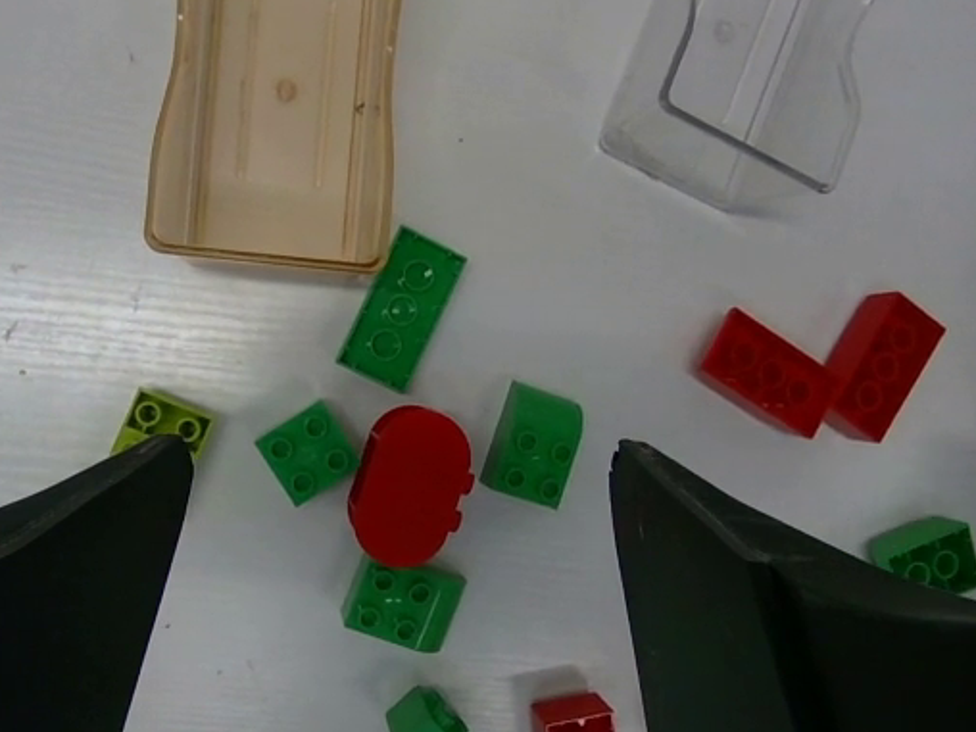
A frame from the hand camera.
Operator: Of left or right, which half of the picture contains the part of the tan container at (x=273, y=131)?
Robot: Left.
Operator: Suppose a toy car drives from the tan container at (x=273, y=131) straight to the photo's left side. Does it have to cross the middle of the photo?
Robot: No.
